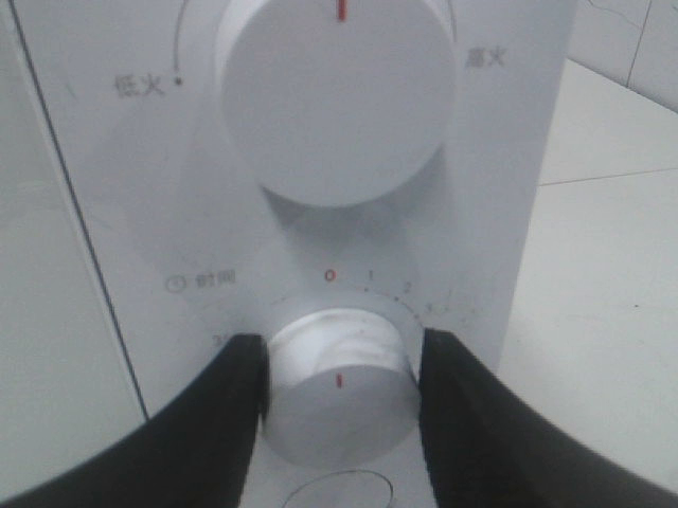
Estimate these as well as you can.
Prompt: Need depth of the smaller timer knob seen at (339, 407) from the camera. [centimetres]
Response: Approximately 11.6 cm

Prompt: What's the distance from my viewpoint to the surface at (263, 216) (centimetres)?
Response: Approximately 10.7 cm

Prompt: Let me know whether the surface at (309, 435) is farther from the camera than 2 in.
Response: Yep

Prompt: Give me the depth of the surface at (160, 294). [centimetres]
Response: Approximately 11.3 cm

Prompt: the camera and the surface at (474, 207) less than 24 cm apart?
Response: Yep

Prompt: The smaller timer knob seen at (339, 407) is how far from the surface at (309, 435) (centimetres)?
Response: Approximately 1.0 cm

